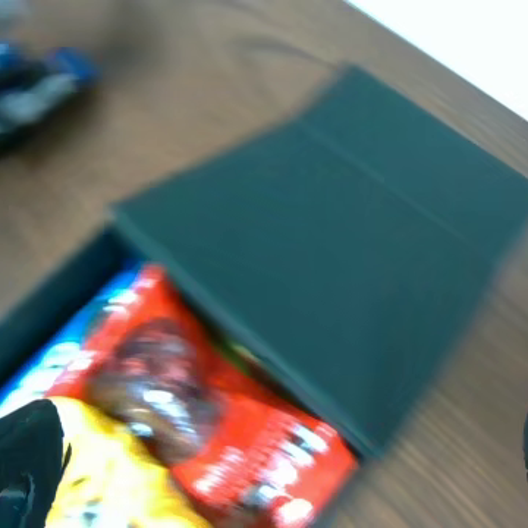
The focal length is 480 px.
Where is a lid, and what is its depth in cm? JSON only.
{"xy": [330, 235], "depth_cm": 31.9}
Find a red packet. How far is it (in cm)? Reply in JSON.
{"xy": [258, 461], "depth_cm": 24.5}
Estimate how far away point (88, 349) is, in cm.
26.8
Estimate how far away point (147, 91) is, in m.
0.399
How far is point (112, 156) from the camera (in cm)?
37.8
